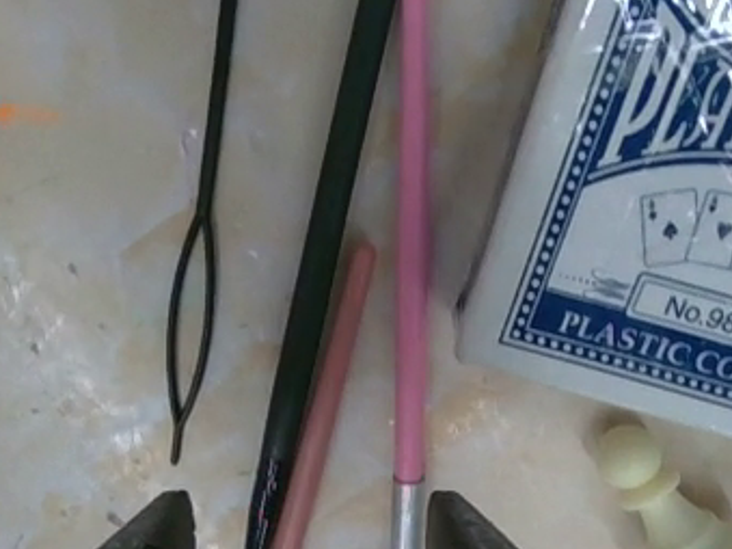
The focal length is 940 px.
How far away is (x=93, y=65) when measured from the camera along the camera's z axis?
0.150 m

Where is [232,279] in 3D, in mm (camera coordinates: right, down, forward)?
(-23, 1, 160)

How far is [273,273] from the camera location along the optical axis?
0.159 m

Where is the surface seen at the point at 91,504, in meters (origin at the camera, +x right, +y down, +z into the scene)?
(-0.054, 0.045, 0.180)

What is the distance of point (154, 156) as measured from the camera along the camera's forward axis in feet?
0.505

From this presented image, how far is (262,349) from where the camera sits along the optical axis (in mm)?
164

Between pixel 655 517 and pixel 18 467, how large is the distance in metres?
0.120

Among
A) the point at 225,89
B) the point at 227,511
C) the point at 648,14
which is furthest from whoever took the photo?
the point at 227,511

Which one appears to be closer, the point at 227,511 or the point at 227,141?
the point at 227,141

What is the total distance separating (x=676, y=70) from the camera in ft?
0.407

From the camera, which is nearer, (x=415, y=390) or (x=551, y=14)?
(x=551, y=14)

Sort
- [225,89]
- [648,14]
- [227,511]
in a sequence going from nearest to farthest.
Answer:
[648,14]
[225,89]
[227,511]

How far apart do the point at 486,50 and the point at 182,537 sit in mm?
83

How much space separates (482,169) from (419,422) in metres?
0.045

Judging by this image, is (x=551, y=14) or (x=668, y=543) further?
(x=668, y=543)

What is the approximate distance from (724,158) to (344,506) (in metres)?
0.092

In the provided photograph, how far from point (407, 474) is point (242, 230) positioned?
0.052m

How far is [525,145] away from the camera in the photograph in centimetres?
13.0

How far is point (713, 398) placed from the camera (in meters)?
0.139

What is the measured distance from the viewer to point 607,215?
13.1 centimetres

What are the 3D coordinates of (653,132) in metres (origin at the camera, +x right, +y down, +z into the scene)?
(0.038, -0.018, 0.127)

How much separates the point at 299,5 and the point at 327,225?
3.3 centimetres

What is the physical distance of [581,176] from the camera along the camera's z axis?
13.0cm
